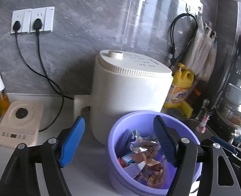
Operator: What's the straight distance from pixel [66, 93] over to the white counter at [87, 179]?
Options: 0.480 meters | 0.332 meters
Robot: 0.332 meters
Operator: How much distance separates the camera from the white counter at [87, 179]?
Options: 0.244 meters | 0.501 meters
Robot: 0.244 meters
Operator: Where along the depth axis is the purple basin at [116, 130], counting from the camera?
Options: 0.208 meters | 0.373 meters
Robot: 0.208 meters
